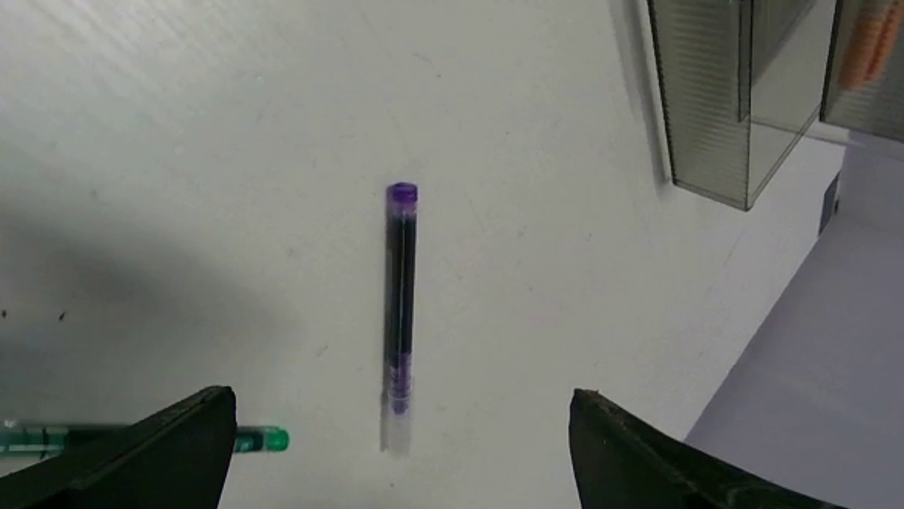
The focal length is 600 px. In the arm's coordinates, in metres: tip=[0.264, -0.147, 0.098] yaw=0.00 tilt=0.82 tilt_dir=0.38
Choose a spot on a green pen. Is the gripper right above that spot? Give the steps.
Green pen: at (256, 440)
Where the gripper would land: (224, 280)
Gap right in the picture ~ -0.003 m
Gap up in the picture ~ -0.069 m
Picture right, in the arm's axes = (cos(yaw), sin(yaw)) = (cos(0.00), sin(0.00)) = (1.000, 0.000)
Picture up, in the arm's axes = (-sin(yaw), cos(yaw)) = (0.000, 1.000)
Move = gap right * picture right + gap up * picture up = -0.003 * (1.000, 0.000) + (-0.069) * (0.000, 1.000) = (-0.003, -0.069) m
Target = tip + move = (0.264, -0.147) + (-0.003, -0.069) = (0.261, -0.216) m
Distance to move = sqrt((-0.003)**2 + (-0.069)**2) = 0.069 m
Lined up (within 0.02 m)? 0.069 >= 0.02, so no
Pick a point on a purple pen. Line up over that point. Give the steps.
Purple pen: at (399, 313)
Where the gripper would land: (224, 280)
Gap right in the picture ~ 0.070 m
Gap up in the picture ~ -0.041 m
Picture right, in the arm's axes = (cos(yaw), sin(yaw)) = (cos(0.00), sin(0.00)) = (1.000, 0.000)
Picture up, in the arm's axes = (-sin(yaw), cos(yaw)) = (0.000, 1.000)
Move = gap right * picture right + gap up * picture up = 0.070 * (1.000, 0.000) + (-0.041) * (0.000, 1.000) = (0.070, -0.041) m
Target = tip + move = (0.264, -0.147) + (0.070, -0.041) = (0.334, -0.188) m
Distance to move = sqrt(0.070**2 + (-0.041)**2) = 0.081 m
Lined up before moving (within 0.02 m)? 0.081 >= 0.02, so no
